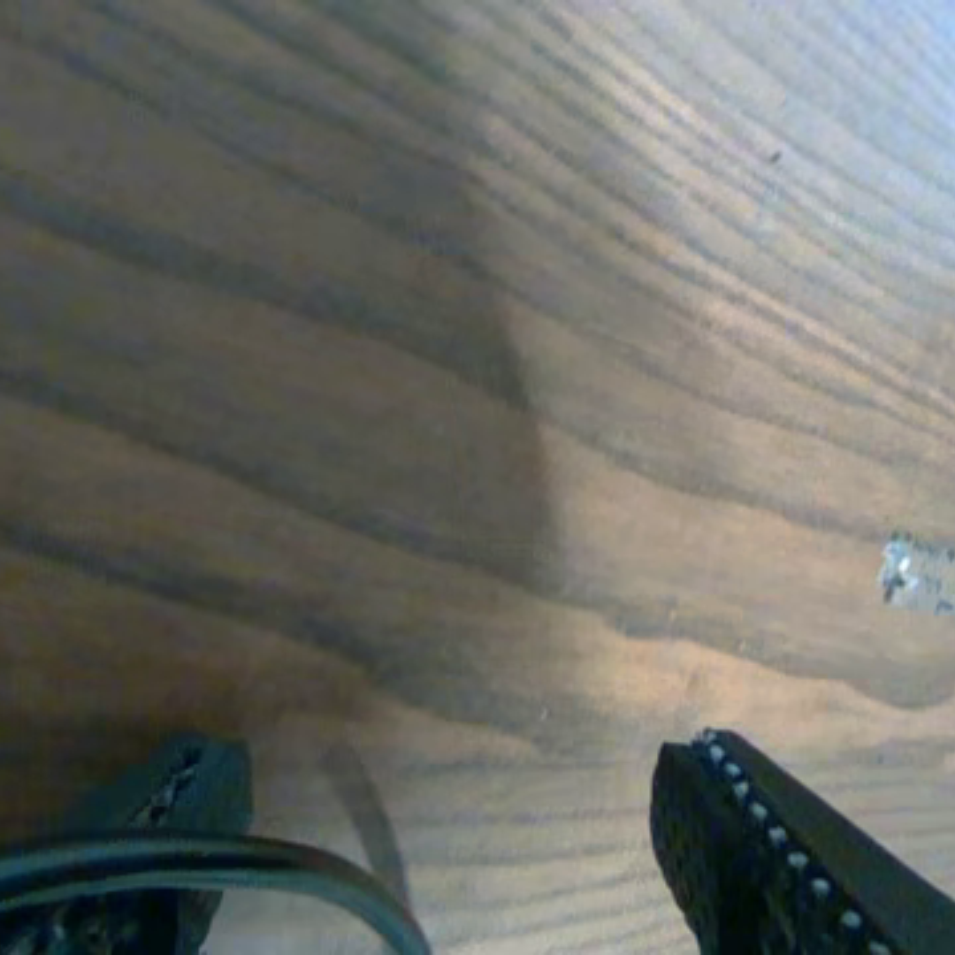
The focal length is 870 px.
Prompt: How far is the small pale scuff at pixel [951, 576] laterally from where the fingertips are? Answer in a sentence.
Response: Seen from the wrist camera, the small pale scuff at pixel [951, 576] is offset from the fingertips by 12.3 cm to the right.

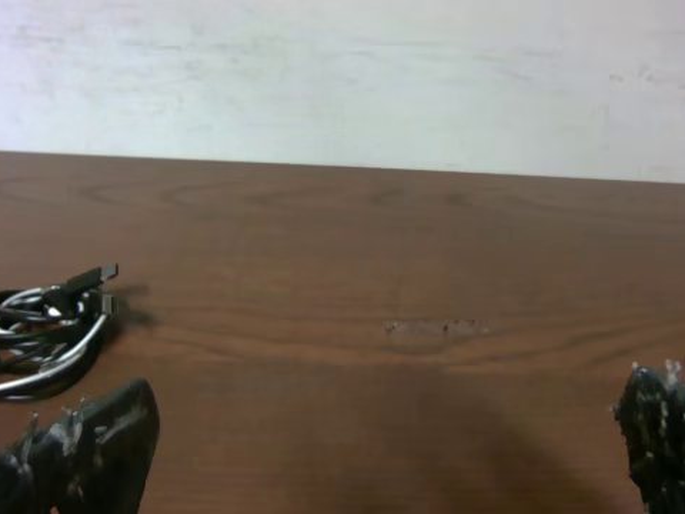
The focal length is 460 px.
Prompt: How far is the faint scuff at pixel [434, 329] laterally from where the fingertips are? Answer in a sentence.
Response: Seen from the wrist camera, the faint scuff at pixel [434, 329] is offset from the fingertips by 4.3 cm to the right.

